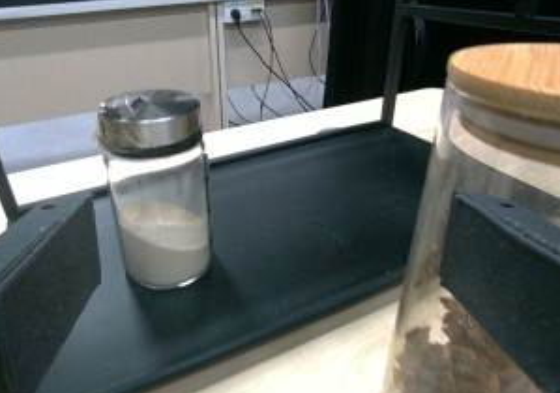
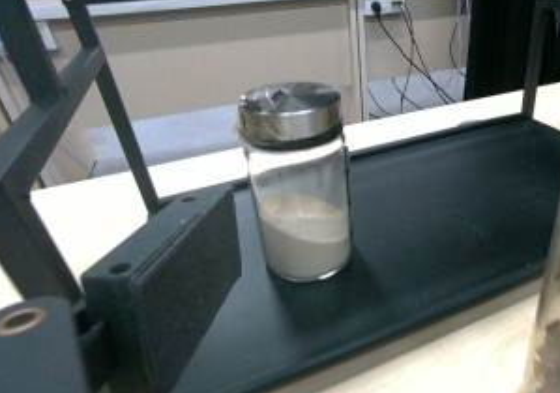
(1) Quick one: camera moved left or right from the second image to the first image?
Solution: right
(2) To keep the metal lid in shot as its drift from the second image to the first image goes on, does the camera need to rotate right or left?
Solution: left
